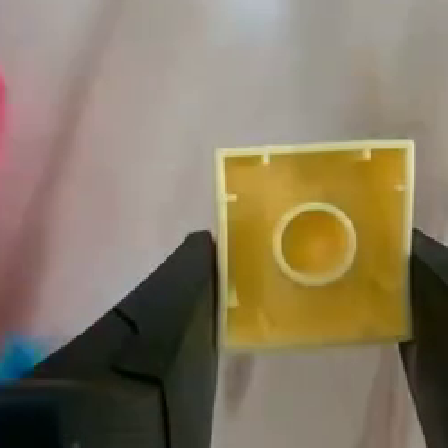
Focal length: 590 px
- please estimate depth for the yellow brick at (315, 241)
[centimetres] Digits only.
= 9.2
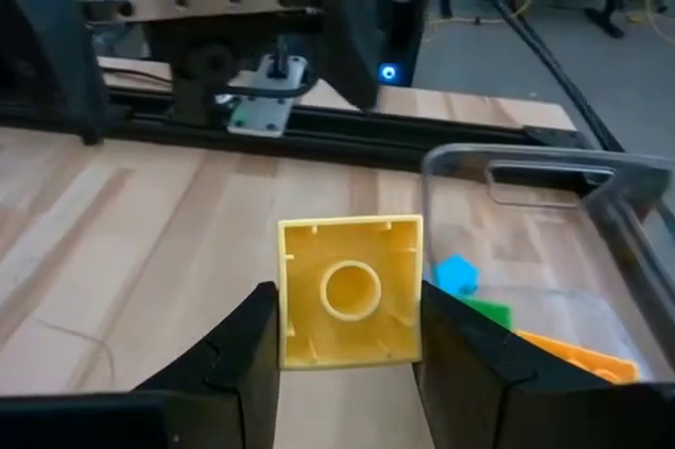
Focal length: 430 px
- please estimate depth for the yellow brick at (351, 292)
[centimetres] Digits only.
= 9.2
